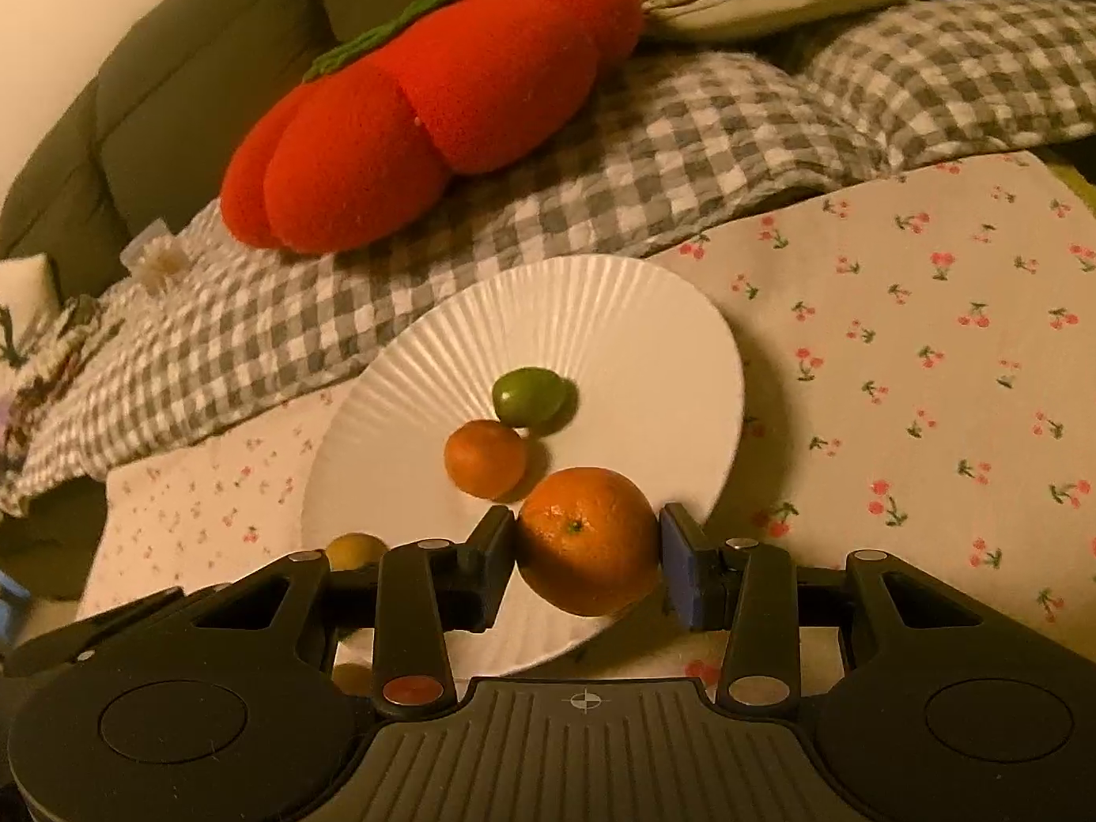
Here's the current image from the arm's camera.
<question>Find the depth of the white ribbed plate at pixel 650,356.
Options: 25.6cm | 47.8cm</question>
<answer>25.6cm</answer>
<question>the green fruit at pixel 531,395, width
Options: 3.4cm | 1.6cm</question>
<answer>3.4cm</answer>
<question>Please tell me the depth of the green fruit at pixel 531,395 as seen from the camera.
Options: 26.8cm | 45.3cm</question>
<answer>26.8cm</answer>
